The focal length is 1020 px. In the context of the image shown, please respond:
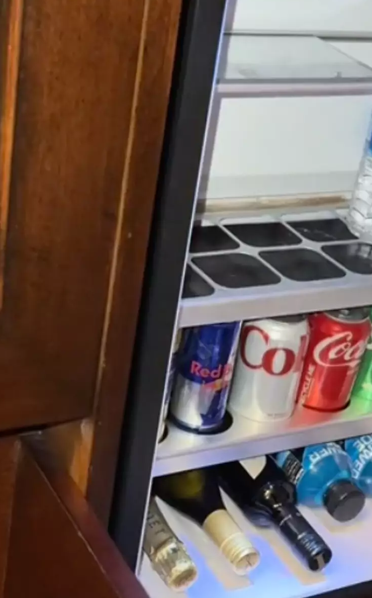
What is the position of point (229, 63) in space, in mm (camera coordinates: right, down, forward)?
(47, -255, 1089)

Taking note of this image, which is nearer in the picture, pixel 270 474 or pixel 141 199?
pixel 141 199

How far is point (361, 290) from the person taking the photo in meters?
1.11

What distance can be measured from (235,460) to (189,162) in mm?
544

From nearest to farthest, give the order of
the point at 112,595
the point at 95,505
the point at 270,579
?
the point at 112,595, the point at 95,505, the point at 270,579

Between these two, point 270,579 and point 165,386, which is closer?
point 165,386

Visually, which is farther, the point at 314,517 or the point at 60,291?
the point at 314,517

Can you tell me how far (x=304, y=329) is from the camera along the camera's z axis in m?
1.19

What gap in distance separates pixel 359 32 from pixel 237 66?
24 centimetres

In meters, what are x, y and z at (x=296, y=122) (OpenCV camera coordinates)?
(0.14, -0.22, 1.26)

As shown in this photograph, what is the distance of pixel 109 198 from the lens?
0.71 meters

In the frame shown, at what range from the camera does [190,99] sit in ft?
2.52

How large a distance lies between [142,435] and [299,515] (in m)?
0.44

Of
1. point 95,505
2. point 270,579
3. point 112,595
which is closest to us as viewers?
point 112,595

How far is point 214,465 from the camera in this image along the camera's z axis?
1.26m

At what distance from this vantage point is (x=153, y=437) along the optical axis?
2.93ft

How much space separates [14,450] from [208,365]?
34 centimetres

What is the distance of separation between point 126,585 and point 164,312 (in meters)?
0.24

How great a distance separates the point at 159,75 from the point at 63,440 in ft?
1.09

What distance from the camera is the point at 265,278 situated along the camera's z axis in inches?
42.8

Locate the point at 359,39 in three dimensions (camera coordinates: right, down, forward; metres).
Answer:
(0.21, -0.32, 1.25)

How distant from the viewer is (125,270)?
75cm

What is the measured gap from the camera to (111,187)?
71 cm
